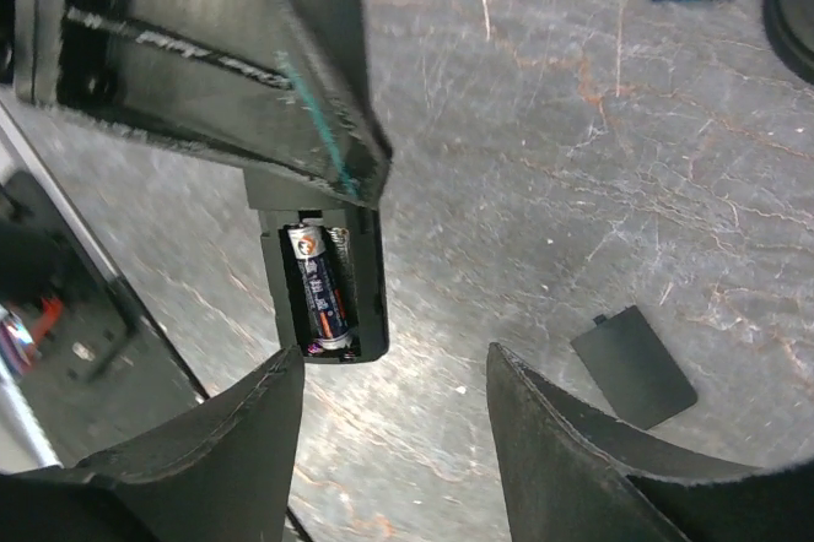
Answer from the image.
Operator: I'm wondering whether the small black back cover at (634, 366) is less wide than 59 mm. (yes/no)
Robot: Yes.
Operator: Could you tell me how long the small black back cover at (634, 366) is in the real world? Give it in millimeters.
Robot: 60
